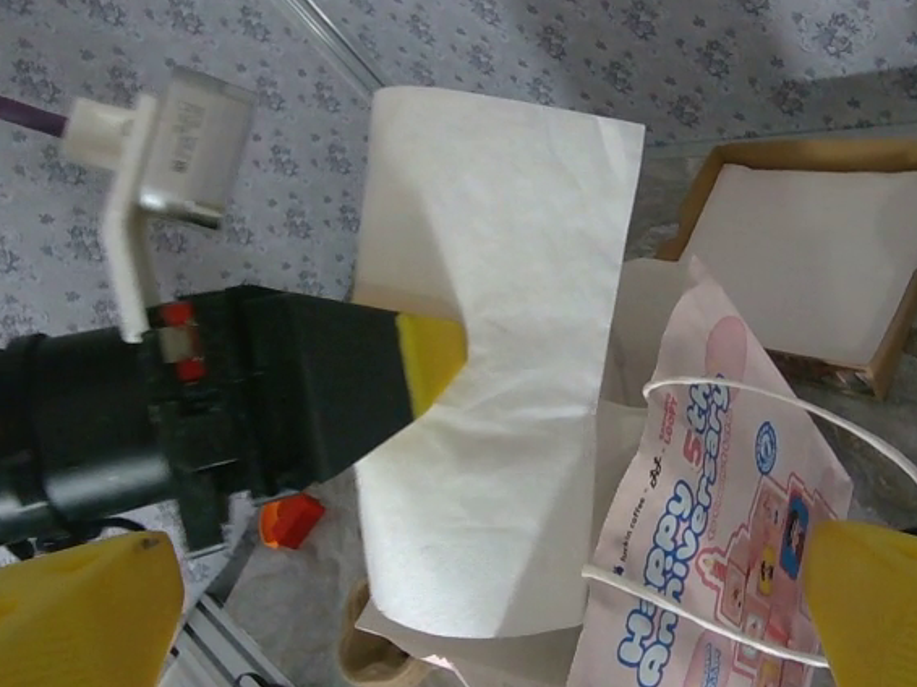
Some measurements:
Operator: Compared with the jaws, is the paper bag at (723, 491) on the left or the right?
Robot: Right, judging by the image.
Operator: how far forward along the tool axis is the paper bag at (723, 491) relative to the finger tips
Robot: 6.5 inches ahead.
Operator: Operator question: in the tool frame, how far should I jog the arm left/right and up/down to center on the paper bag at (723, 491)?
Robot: It's 4.4 inches to the right and 5.1 inches down.
